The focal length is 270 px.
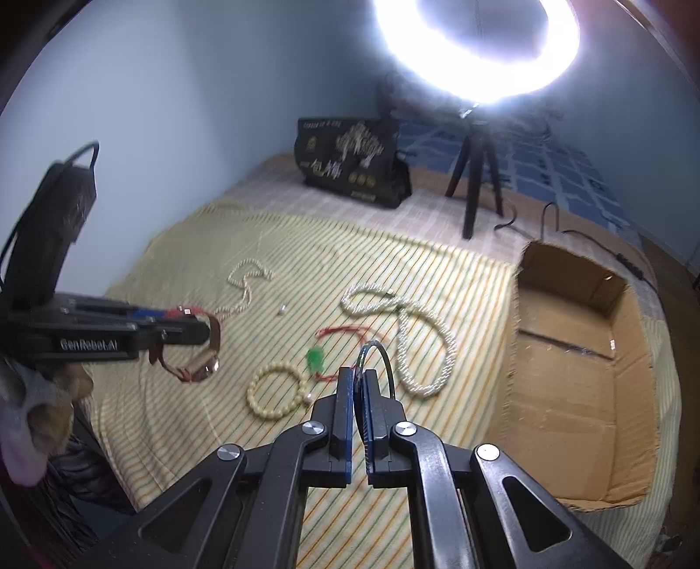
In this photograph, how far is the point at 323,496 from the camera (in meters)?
0.176

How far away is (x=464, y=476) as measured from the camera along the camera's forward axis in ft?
0.205

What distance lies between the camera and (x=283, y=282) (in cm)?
33.8

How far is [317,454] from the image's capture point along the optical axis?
74mm

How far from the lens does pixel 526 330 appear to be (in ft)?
0.803

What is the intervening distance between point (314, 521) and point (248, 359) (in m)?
0.175

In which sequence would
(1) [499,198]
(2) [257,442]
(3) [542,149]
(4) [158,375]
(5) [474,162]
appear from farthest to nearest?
(3) [542,149]
(1) [499,198]
(5) [474,162]
(4) [158,375]
(2) [257,442]

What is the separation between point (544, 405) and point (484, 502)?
0.686 feet

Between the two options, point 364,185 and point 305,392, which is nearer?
point 305,392

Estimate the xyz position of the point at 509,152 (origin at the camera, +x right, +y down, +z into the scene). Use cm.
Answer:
(53.3, -51.6, 69.1)

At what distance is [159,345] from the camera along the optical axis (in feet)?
0.423

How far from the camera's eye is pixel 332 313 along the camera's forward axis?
0.971ft

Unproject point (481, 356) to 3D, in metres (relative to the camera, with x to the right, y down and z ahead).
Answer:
(0.127, 0.051, 0.240)

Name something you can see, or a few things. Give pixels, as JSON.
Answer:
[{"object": "cream bead bracelet", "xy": [276, 390]}]

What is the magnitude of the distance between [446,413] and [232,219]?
1.556ft

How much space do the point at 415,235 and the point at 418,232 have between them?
0.034ft

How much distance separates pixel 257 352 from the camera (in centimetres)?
27.3

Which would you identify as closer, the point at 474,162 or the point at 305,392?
the point at 305,392
